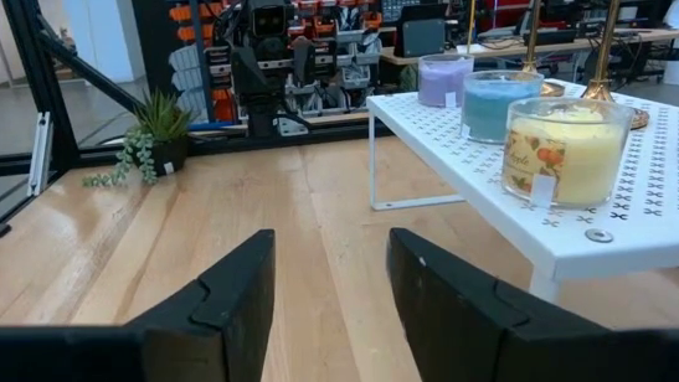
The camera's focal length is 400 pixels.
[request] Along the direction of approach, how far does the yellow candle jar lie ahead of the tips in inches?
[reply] 3.2 in.
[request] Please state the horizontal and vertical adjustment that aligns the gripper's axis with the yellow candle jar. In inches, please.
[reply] 4.5 in to the right and 0.4 in up.
